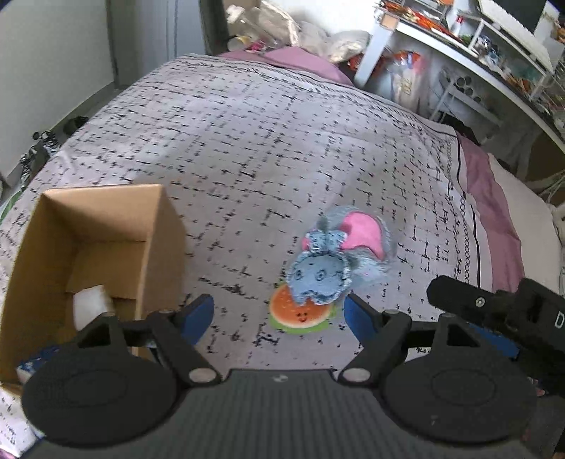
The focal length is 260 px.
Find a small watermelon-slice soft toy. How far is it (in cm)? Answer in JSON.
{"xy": [291, 317], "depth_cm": 22.4}
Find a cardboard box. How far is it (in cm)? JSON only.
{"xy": [116, 238], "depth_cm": 25.8}
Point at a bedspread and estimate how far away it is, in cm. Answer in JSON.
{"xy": [254, 149], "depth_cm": 38.2}
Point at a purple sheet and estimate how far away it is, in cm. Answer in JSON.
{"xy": [505, 244], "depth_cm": 34.9}
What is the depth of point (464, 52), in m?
0.44
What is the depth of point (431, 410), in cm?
4.2
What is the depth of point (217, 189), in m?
0.33
